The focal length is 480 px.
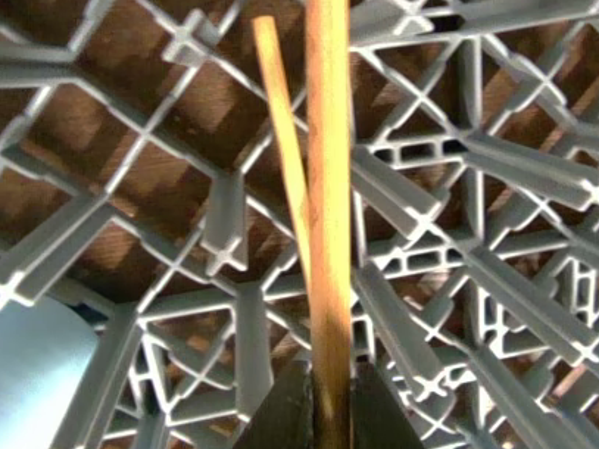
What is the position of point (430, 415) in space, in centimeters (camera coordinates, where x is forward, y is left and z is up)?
(23.2, -6.4, -9.3)

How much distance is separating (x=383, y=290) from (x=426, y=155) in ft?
0.202

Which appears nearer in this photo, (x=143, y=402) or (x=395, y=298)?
(x=395, y=298)

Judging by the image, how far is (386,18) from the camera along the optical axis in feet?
0.398

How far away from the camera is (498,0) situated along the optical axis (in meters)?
0.161

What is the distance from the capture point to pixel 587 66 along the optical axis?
0.685 ft

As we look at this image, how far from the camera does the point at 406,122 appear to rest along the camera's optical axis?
202 millimetres

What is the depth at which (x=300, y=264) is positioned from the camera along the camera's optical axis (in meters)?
0.216

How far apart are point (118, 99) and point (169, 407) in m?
0.138

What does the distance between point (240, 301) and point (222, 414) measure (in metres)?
0.061

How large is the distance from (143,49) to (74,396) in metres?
0.129

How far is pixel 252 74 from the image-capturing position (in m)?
0.192

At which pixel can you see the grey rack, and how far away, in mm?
(520, 168), 165 mm

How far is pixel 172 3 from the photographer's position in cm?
18.4

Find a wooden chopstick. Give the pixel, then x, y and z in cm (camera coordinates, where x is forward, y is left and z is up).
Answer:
[327,168], at (8.9, -0.5, 1.0)

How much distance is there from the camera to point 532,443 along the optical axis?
185 mm

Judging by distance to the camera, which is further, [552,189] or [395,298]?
[395,298]

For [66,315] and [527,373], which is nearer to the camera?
[66,315]

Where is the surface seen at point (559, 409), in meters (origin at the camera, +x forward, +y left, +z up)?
(0.255, -0.142, -0.101)
